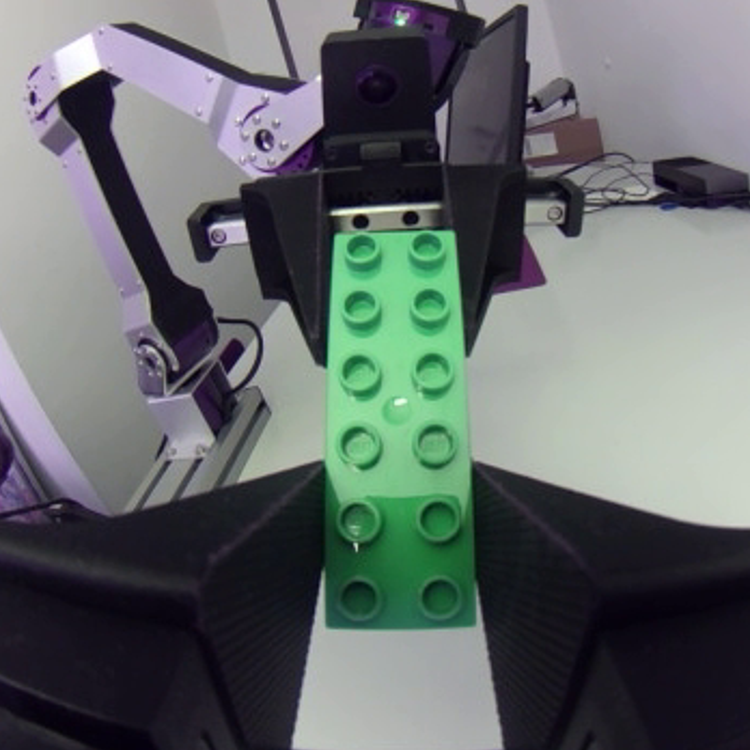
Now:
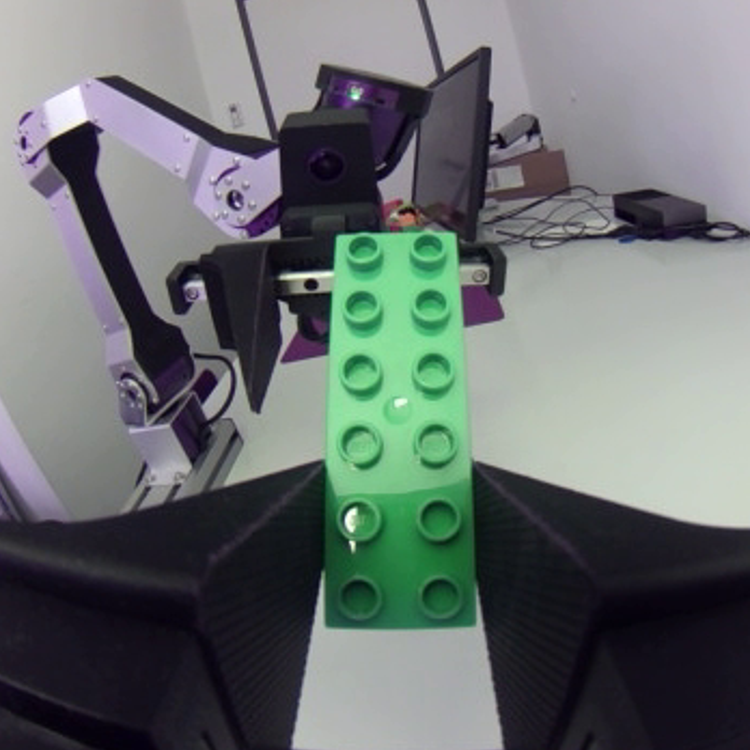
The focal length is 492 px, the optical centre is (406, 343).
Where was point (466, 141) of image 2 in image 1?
[502, 101]
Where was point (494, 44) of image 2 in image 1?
[529, 4]
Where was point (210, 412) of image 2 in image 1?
[235, 380]
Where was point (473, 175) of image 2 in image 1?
[510, 133]
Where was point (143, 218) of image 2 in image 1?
[168, 186]
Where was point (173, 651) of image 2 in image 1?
on the gripper
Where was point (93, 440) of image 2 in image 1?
[118, 410]
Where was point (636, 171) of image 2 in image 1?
[675, 138]
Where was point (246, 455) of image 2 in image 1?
[274, 426]
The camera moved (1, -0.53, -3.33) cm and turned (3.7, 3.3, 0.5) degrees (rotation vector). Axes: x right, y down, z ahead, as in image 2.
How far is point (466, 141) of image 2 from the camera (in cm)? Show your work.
In image 1: (502, 101)
Lens distortion: too large to triangulate
Estimated depth ≈ 90.6 cm
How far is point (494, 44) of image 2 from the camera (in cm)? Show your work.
In image 1: (529, 4)
Lens distortion: too large to triangulate
Estimated depth ≈ 229.5 cm
